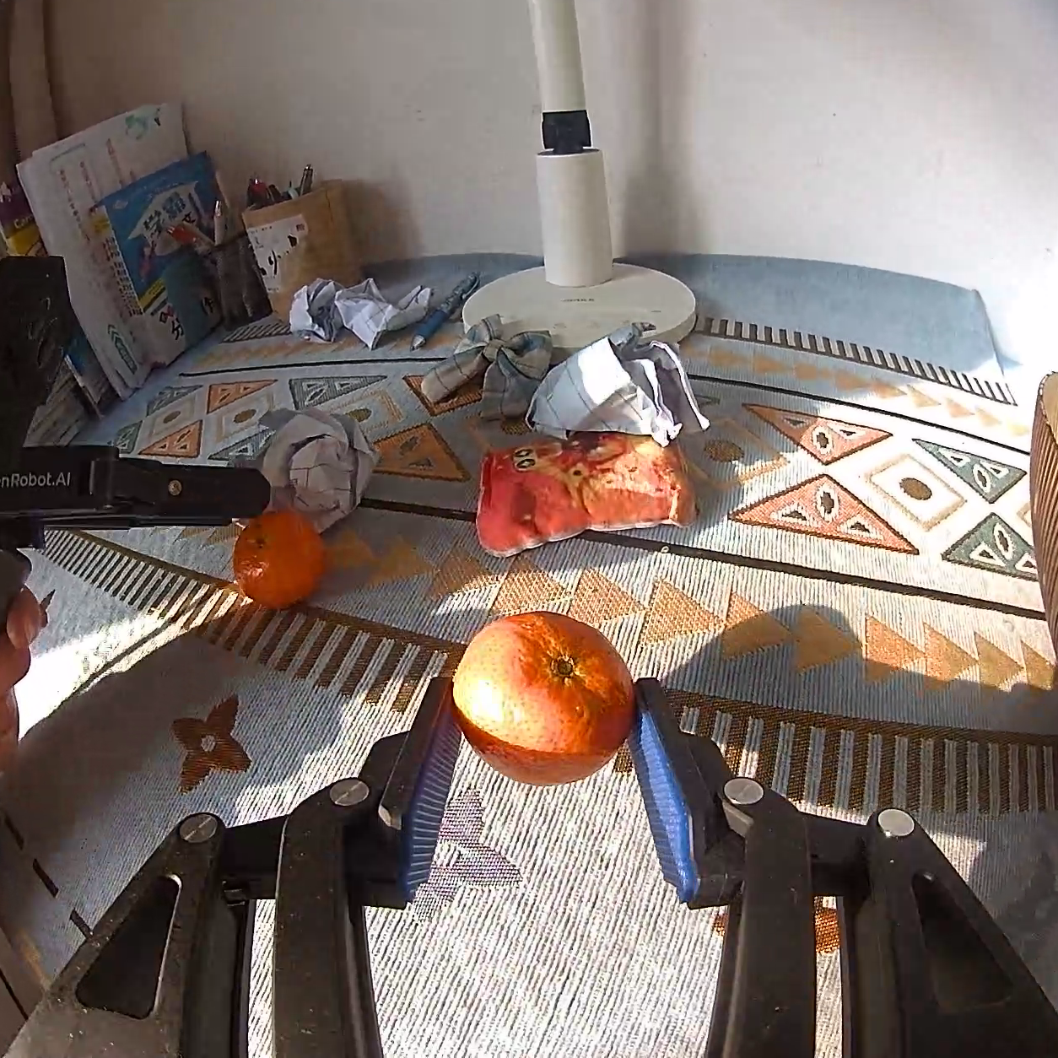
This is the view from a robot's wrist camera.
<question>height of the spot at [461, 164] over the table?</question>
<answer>Around 10.7 centimeters.</answer>
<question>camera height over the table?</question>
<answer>Around 14.9 centimeters.</answer>
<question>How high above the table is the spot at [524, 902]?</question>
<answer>Around 0.0 centimeters.</answer>
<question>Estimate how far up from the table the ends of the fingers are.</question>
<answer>Around 2.7 centimeters.</answer>
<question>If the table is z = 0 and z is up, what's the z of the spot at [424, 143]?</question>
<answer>Around 13.3 centimeters.</answer>
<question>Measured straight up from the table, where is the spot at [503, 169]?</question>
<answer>Around 9.8 centimeters.</answer>
